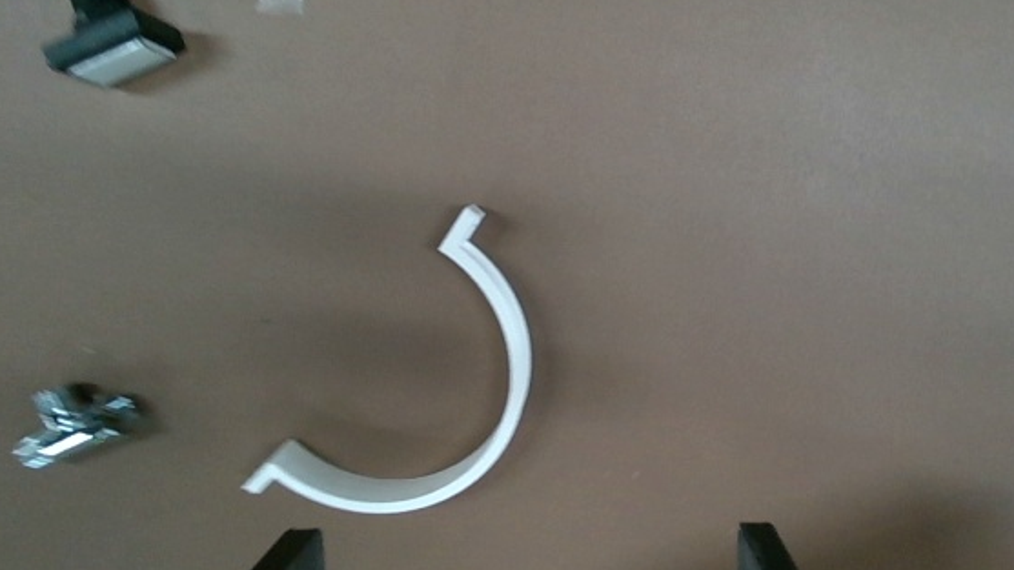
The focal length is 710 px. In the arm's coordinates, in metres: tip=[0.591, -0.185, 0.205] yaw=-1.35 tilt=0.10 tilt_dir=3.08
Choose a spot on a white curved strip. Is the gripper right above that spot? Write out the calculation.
White curved strip: at (344, 490)
Going straight down, the gripper lands at: (570, 321)
Error right in the picture ≈ -0.122 m
Error up in the picture ≈ -0.087 m
Picture right, in the arm's axes = (cos(yaw), sin(yaw)) = (cos(-1.35), sin(-1.35)) = (0.219, -0.976)
Picture up, in the arm's axes = (-sin(yaw), cos(yaw)) = (0.976, 0.219)
Move = error right × picture right + error up × picture up = -0.122 × (0.219, -0.976) + (-0.087) × (0.976, 0.219) = (-0.112, 0.100) m
New position = tip + move = (0.591, -0.185) + (-0.112, 0.100) = (0.479, -0.085) m
Length of the move = √((-0.112)² + 0.100²) = 0.150 m
Lined up (within 0.02 m)? 0.150 ≥ 0.02, so no
